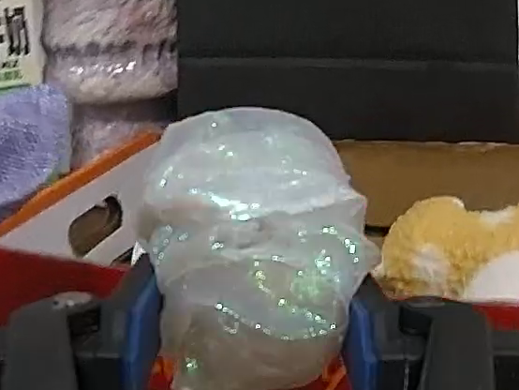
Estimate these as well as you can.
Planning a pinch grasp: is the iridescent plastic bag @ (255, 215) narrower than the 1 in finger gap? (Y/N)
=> N
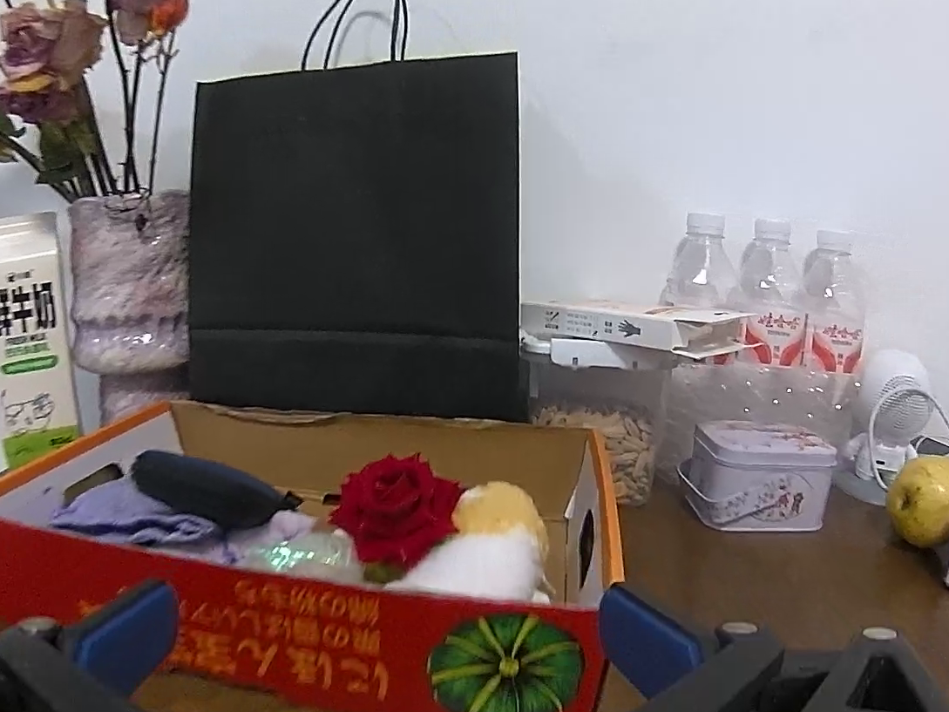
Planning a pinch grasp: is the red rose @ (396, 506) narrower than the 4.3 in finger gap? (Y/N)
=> Y
